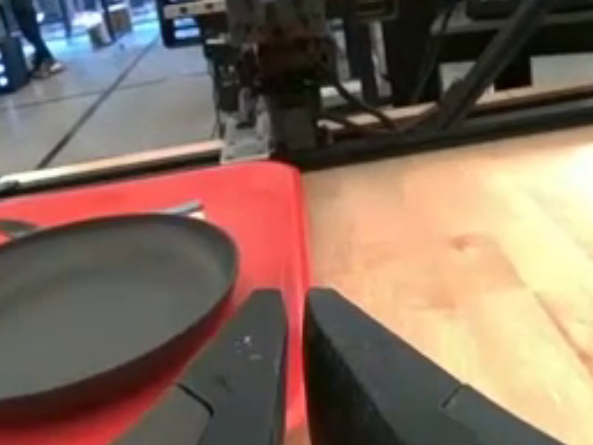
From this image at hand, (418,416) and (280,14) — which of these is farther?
(280,14)

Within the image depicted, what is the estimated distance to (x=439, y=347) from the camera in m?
0.436

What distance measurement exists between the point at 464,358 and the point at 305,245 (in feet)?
0.538

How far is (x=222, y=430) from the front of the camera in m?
0.066

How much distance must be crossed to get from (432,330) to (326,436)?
37.1cm

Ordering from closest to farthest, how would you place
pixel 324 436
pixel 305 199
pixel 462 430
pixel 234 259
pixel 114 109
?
pixel 462 430, pixel 324 436, pixel 234 259, pixel 305 199, pixel 114 109

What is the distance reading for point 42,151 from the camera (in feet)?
14.410

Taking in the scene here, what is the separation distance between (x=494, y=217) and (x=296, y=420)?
28.6cm

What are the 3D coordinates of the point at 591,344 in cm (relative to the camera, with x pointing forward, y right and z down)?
(41.7, 15.6, 6.5)

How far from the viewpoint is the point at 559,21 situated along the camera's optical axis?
88.8 centimetres

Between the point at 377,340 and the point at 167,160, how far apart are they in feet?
2.493

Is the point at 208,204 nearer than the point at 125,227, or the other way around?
the point at 125,227

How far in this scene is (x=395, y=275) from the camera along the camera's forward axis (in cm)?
52.5

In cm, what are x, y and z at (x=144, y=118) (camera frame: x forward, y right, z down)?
(465.7, -97.3, -65.8)

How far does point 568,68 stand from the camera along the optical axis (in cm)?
90.6

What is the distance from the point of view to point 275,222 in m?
0.640

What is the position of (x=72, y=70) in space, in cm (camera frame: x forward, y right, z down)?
(620.3, -192.1, -130.2)

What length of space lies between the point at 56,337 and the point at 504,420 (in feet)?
1.518

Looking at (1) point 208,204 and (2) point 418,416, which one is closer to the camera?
(2) point 418,416

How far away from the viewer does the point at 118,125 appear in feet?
15.006

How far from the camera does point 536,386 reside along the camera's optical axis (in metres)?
0.392

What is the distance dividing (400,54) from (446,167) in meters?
0.368

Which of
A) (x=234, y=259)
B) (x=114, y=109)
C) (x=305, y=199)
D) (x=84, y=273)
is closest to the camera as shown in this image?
(x=234, y=259)
